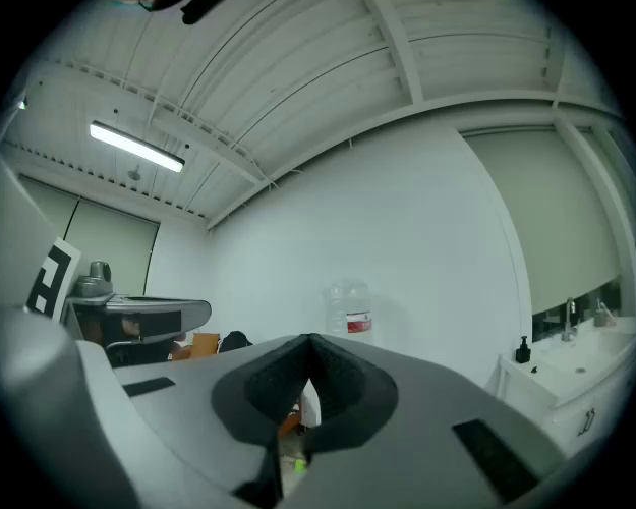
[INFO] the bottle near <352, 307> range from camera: 0.75 m
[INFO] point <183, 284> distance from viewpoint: 2.20 m
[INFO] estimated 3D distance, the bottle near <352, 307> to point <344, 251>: 0.50 m
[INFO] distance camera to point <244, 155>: 1.56 m
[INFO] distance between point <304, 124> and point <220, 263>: 2.33 m
